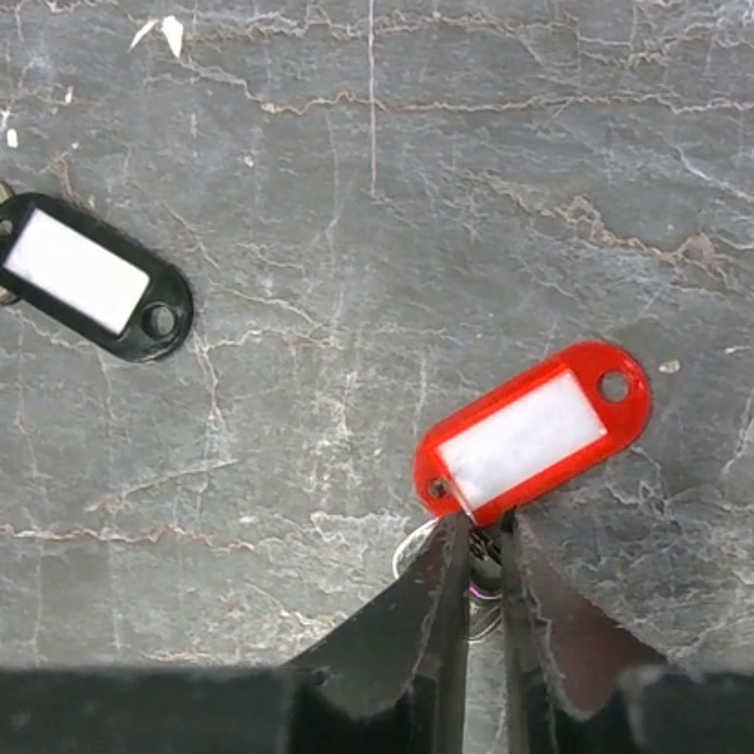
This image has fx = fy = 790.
Question: Find the black-tagged key located at 62,260 in the image. Is the red-tagged key located at 563,415 to the right or left of it?
[A] left [B] right
Answer: B

Question: For grasp planning: is the width of the red-tagged key located at 563,415 less than 1 cm?
[A] No [B] Yes
Answer: A

Question: The red-tagged key located at 563,415 remains still. In the picture, must the black-tagged key located at 62,260 travel down or up to get to it?
[A] up [B] down
Answer: B

